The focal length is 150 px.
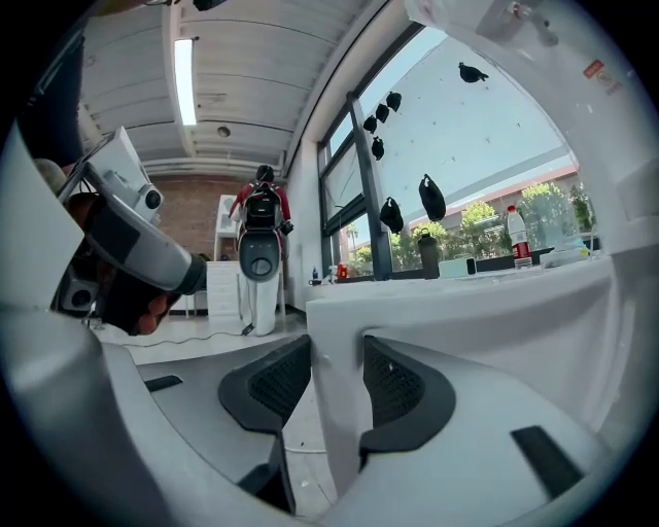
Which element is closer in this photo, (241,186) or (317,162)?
(317,162)

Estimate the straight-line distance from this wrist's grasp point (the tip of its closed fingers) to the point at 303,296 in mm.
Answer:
1758

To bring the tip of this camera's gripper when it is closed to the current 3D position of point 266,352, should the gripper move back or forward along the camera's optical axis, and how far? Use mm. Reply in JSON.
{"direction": "back", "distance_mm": 36}

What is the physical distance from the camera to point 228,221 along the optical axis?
6.946 ft

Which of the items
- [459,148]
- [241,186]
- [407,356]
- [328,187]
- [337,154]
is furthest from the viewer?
[241,186]

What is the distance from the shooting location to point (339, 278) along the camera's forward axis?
1.55 m

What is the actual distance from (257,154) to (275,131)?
65.8 centimetres

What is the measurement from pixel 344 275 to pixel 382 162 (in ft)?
3.56

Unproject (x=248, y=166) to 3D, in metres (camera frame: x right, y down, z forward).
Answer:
(-1.566, -1.716, 2.275)

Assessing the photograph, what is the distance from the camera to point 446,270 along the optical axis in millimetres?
548

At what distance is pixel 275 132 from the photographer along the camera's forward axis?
2.04 metres

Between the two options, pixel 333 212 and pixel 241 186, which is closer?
pixel 333 212

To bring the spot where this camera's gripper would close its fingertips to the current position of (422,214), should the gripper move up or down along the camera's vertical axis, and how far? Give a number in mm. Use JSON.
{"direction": "up", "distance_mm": 342}

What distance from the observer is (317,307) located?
0.334 feet

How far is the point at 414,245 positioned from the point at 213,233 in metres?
2.95

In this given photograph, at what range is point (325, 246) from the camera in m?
1.92

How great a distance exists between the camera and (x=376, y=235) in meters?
1.07

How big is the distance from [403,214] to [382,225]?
0.560 ft

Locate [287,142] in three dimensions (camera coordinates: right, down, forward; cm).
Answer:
(-88.3, -215.6, 230.4)

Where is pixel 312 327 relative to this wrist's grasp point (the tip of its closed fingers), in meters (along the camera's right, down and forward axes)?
(-0.010, -0.009, -0.006)

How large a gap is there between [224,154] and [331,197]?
7.979 feet

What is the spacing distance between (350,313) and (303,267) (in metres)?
1.76

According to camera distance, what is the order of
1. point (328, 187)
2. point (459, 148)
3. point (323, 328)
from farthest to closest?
point (328, 187)
point (459, 148)
point (323, 328)

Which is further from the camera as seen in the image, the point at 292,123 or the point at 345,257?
the point at 292,123

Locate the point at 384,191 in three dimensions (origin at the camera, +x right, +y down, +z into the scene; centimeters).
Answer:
(36.1, -54.4, 110.2)

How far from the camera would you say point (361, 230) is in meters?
1.38

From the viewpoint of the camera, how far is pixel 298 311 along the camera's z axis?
2.04 meters
